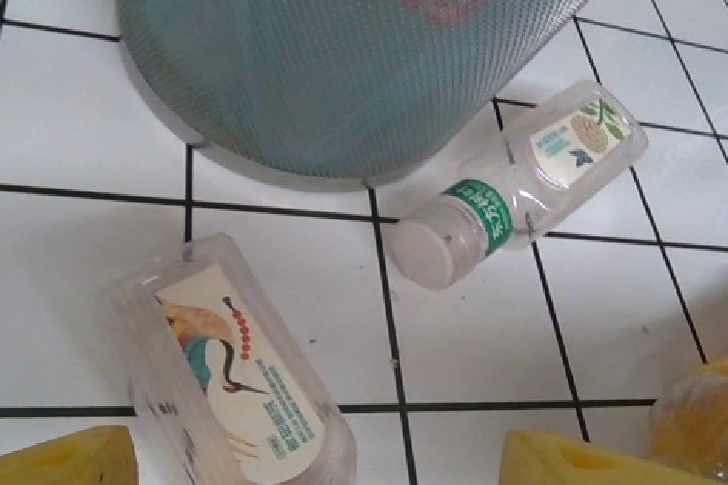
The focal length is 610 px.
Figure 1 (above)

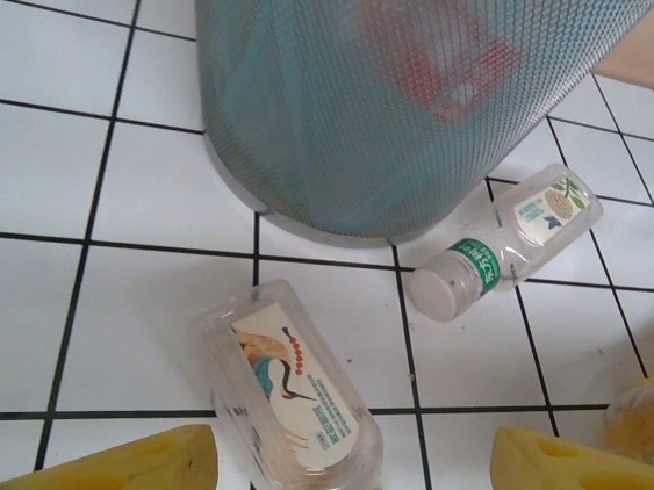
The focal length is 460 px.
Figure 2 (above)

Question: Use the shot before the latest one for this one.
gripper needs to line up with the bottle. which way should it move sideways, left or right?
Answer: right

